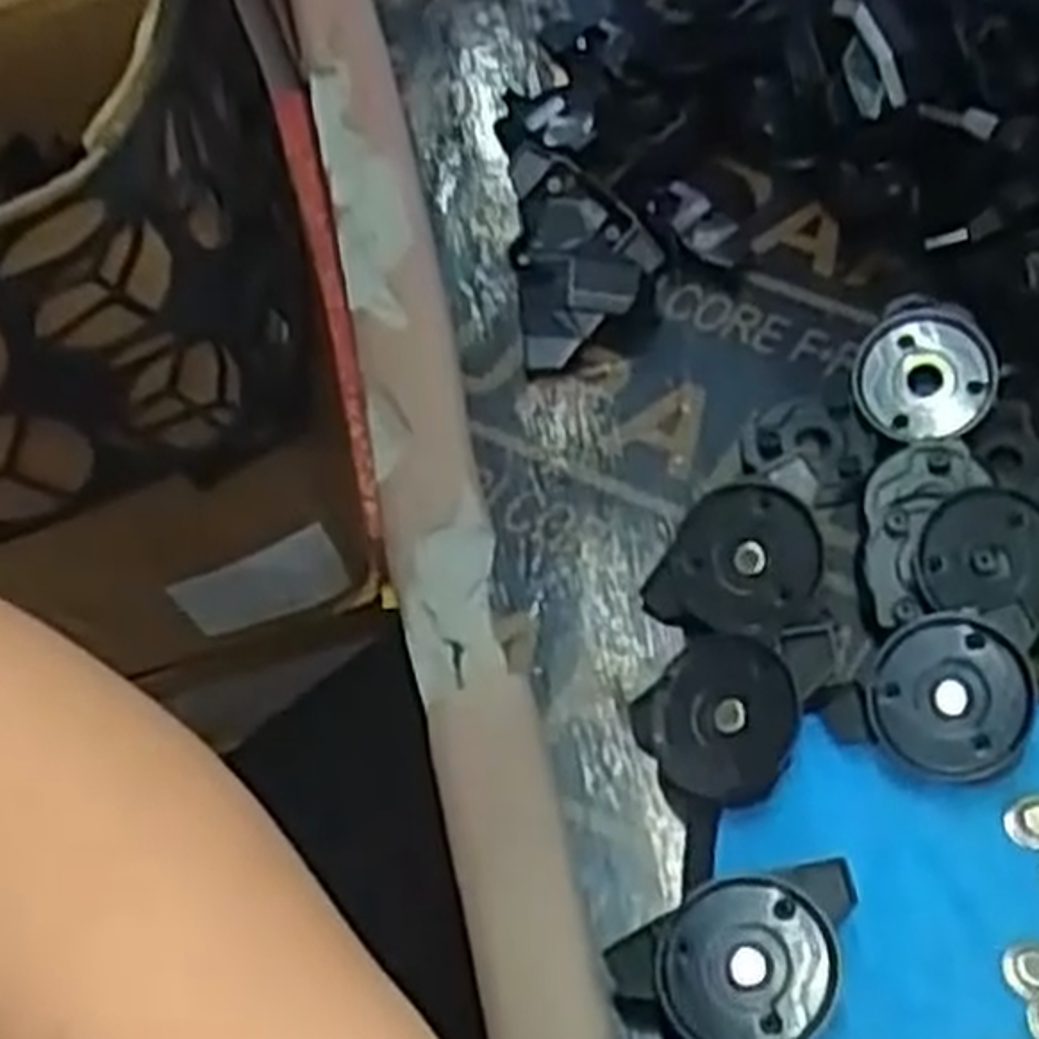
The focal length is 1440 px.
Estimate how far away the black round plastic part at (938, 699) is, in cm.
37.9
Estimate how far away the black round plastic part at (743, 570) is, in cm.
41.8
